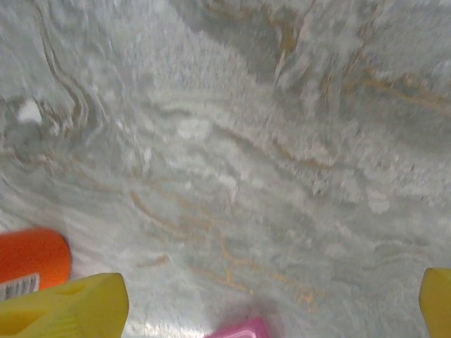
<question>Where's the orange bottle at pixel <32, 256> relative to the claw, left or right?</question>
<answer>left</answer>
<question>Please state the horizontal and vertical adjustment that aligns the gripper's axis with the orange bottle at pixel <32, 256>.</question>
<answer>14.9 centimetres to the left, 7.0 centimetres down</answer>
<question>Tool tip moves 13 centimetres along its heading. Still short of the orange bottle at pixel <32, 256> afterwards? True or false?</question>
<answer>false</answer>
